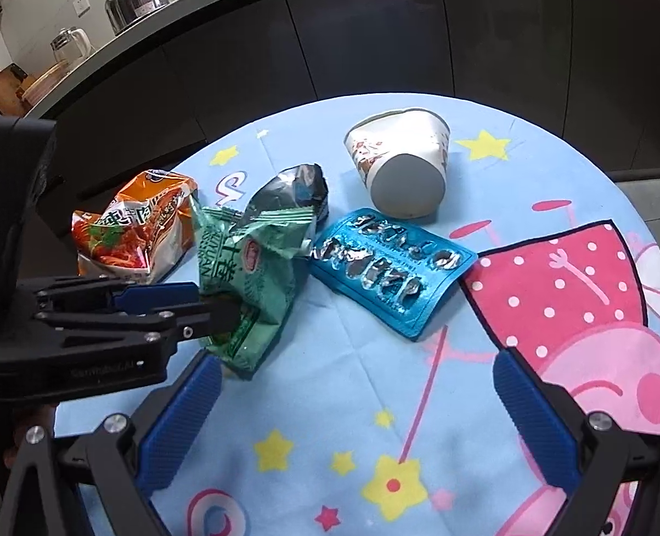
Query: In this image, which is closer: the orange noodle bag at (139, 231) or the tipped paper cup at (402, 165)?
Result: The tipped paper cup is closer.
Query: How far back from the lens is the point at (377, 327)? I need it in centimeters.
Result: I'd estimate 18.7 cm.
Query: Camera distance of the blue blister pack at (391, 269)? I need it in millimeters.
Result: I'd say 191 mm.
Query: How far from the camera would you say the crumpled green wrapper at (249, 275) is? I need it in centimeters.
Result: Depth: 17.7 cm.
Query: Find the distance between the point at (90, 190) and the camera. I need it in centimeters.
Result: I'd estimate 99.4 cm.
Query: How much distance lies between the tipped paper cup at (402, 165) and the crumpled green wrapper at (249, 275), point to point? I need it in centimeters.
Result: Around 11.1 cm, point to point.
